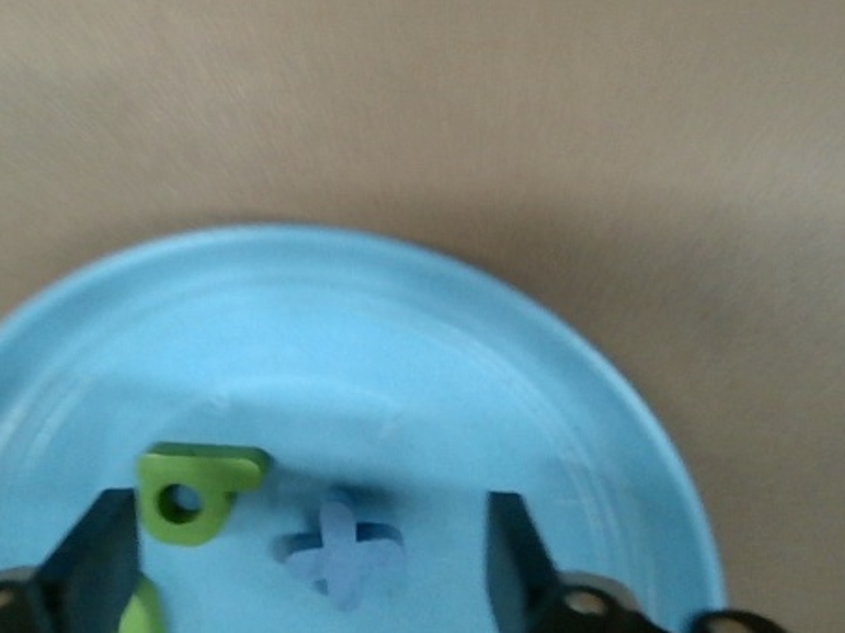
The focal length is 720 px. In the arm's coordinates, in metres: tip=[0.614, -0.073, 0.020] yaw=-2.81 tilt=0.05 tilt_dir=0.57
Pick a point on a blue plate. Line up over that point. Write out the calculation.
Blue plate: pixel (313, 356)
Where the gripper would land: (317, 514)
Offset right in the image ≈ 0.000 m
Offset up in the image ≈ 0.039 m
Image right, in the arm's axes = (cos(yaw), sin(yaw)) = (cos(-2.81), sin(-2.81)) = (-0.946, -0.326)
Image up, in the arm's axes = (-sin(yaw), cos(yaw)) = (0.326, -0.946)
Move = offset right · image right + offset up · image up = 0.000 · (-0.946, -0.326) + 0.039 · (0.326, -0.946) = (0.013, -0.037) m
New position = tip + move = (0.614, -0.073) + (0.013, -0.037) = (0.627, -0.110) m
Length of the move = √(0.013² + (-0.037)²) = 0.039 m
Lined up before moving (within 0.02 m)? 0.039 ≥ 0.02, so no
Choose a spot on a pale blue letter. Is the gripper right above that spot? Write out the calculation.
Pale blue letter: pixel (345, 548)
Where the gripper would land: (317, 514)
Offset right in the image ≈ 0.007 m
Offset up in the image ≈ -0.009 m
Image right, in the arm's axes = (cos(yaw), sin(yaw)) = (cos(-2.81), sin(-2.81)) = (-0.946, -0.326)
Image up, in the arm's axes = (-sin(yaw), cos(yaw)) = (0.326, -0.946)
Move = offset right · image right + offset up · image up = 0.007 · (-0.946, -0.326) + (-0.009) · (0.326, -0.946) = (-0.010, 0.006) m
New position = tip + move = (0.614, -0.073) + (-0.010, 0.006) = (0.604, -0.067) m
Length of the move = √((-0.010)² + 0.006²) = 0.012 m
Lined up (within 0.02 m)? 0.012 < 0.02, so yes
